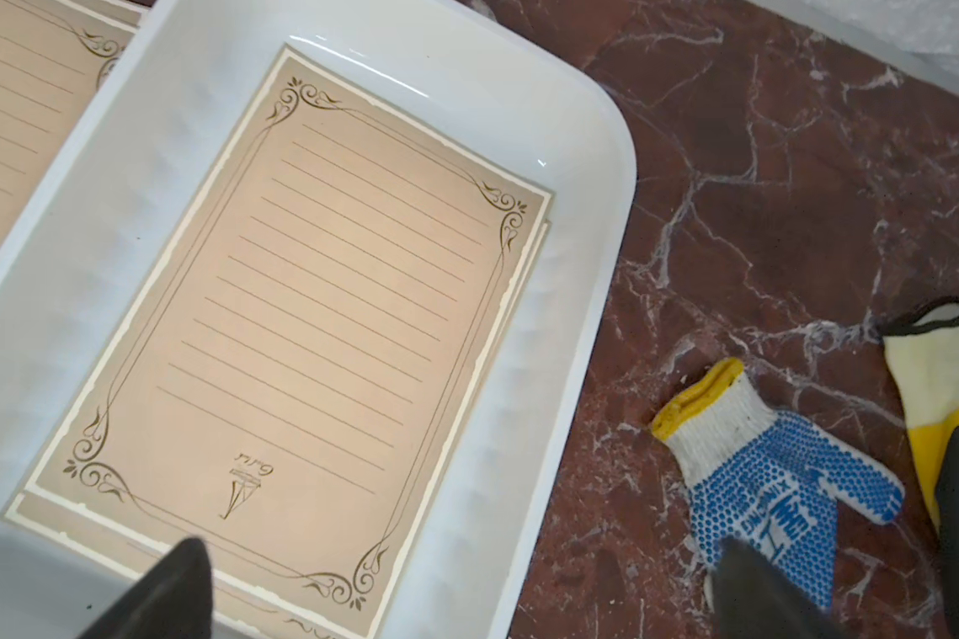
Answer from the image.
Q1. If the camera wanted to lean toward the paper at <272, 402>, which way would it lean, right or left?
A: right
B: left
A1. B

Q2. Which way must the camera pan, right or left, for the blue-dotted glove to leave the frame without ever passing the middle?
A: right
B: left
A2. B

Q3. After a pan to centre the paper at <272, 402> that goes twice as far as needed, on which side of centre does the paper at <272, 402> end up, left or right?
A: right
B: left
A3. A

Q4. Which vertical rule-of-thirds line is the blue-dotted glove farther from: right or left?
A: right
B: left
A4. B

